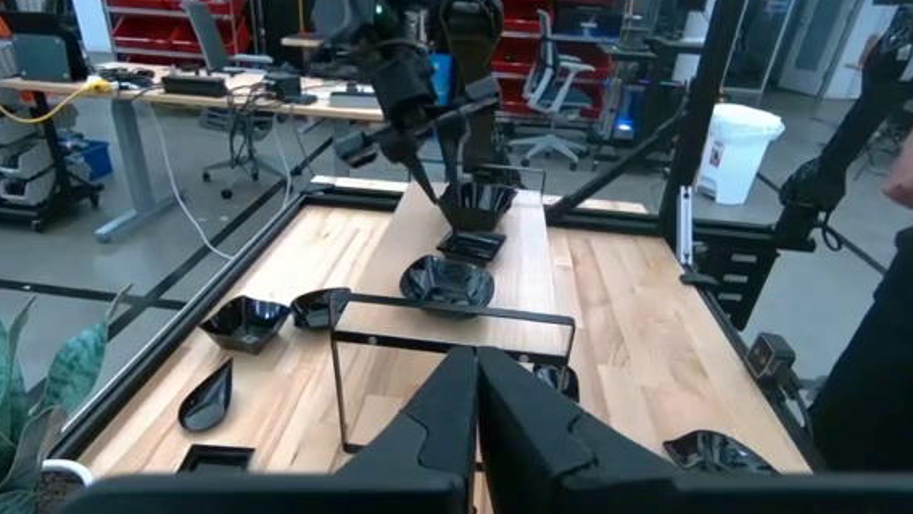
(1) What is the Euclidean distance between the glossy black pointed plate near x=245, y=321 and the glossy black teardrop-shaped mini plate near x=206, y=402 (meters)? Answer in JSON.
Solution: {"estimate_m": 0.135}
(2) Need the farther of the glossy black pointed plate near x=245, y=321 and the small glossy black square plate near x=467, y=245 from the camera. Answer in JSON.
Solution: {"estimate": "glossy black pointed plate"}
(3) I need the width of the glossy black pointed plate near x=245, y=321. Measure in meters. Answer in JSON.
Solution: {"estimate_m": 0.081}
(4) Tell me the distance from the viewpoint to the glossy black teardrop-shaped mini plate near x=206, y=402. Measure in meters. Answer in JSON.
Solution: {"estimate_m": 0.548}
